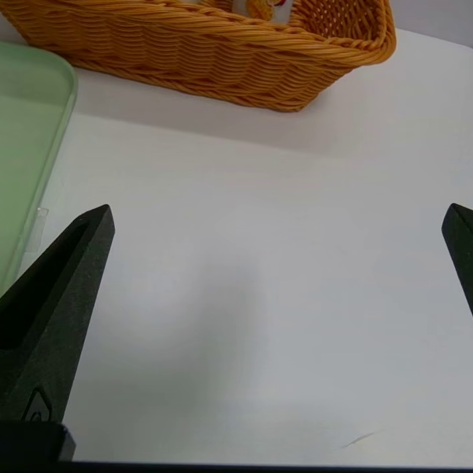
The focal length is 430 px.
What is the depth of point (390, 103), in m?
0.400
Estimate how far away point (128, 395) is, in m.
0.223
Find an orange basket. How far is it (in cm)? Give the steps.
Location: (166, 42)
Endpoints: (57, 53), (391, 53)
Span in the image = 391 − 57 = 334 px
Real span ≈ 23.8 cm
Distance from the camera = focal length × real span / span in the image = 430 × 23.8 / 334 = 30.6 cm
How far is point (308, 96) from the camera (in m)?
0.338
